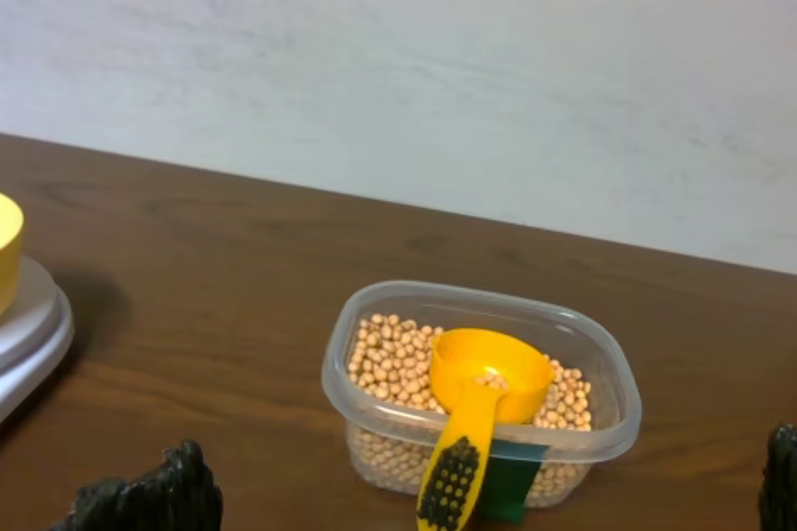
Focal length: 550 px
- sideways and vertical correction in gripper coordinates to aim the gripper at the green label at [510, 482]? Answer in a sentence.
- Aligning the claw with the green label at [510, 482] in the end effector's frame takes 15 mm to the right and 122 mm down.
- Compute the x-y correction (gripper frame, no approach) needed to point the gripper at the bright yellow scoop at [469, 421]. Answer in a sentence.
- Move the gripper 4 mm to the left and 72 mm down.
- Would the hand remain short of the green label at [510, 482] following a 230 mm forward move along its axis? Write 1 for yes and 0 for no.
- 0
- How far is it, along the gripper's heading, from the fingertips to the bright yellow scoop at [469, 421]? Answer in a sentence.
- That'd be 119 mm.
